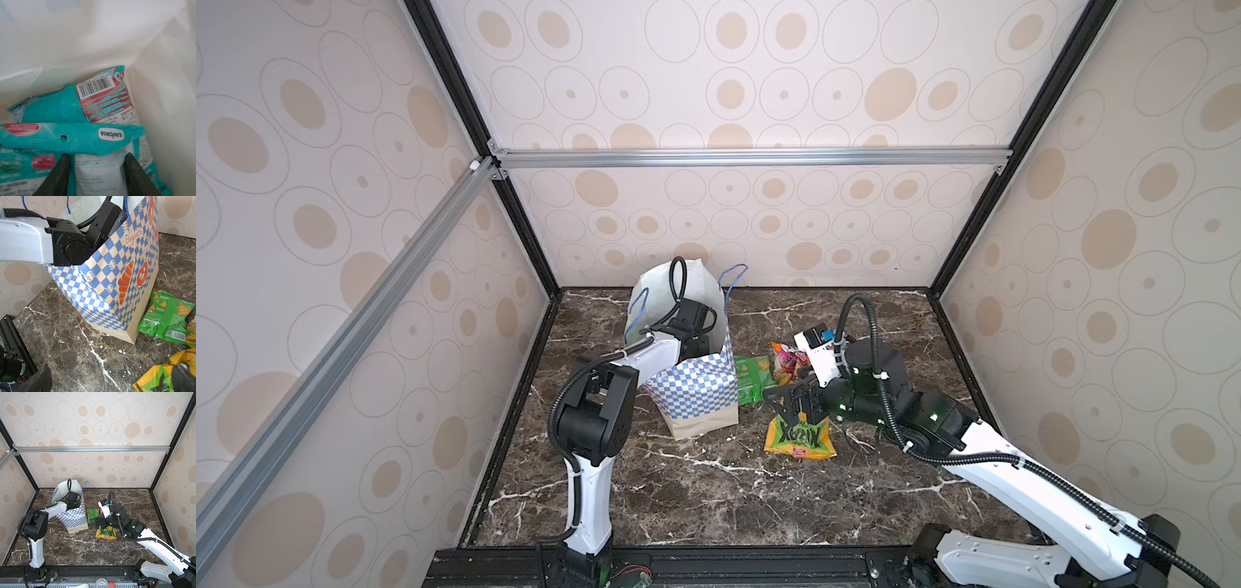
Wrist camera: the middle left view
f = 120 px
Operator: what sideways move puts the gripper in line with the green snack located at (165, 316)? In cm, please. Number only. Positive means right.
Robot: +14.3
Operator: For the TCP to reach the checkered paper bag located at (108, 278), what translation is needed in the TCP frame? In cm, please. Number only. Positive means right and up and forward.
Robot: -0.4, +3.3, +11.7
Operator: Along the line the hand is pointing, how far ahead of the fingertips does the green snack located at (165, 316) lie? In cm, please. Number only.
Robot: 21.2
